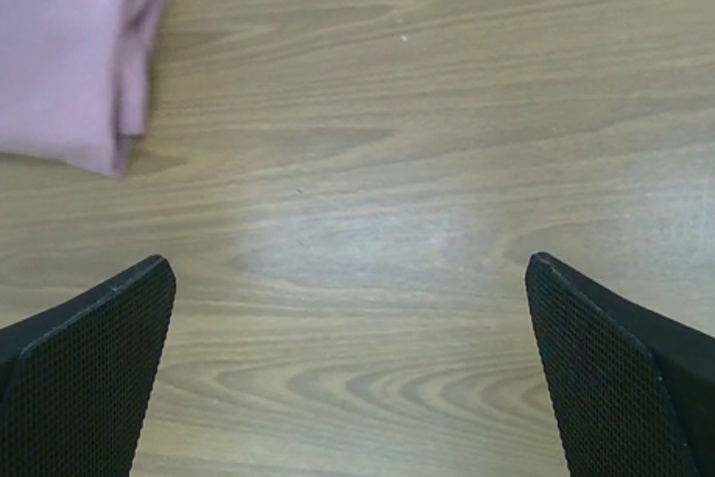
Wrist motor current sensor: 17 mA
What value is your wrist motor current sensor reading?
17 mA
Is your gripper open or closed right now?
Open
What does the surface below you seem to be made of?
Wood or wood-look laminate
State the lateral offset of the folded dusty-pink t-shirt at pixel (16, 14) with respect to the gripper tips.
23.9 centimetres left
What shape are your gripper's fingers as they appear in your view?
They look like wedges that narrow toward their tips.
